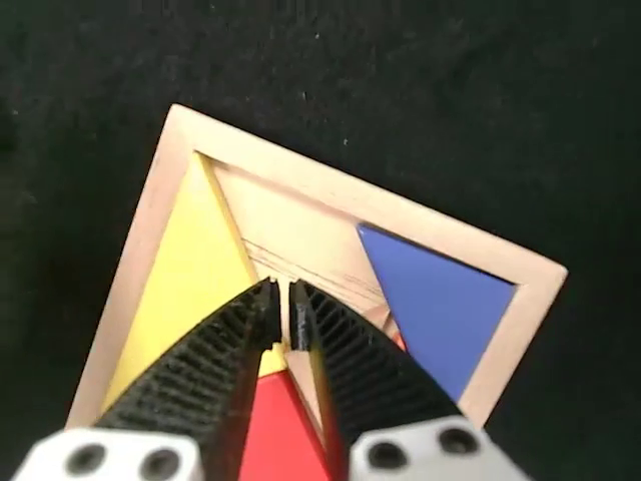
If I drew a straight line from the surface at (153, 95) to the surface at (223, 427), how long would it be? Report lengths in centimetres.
Approximately 10.1 centimeters
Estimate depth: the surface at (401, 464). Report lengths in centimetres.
Approximately 7.5 centimeters
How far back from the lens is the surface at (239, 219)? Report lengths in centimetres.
Approximately 14.2 centimeters
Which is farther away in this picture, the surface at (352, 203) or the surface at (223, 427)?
The surface at (352, 203)
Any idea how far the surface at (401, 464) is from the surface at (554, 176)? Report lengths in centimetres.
Approximately 9.8 centimeters
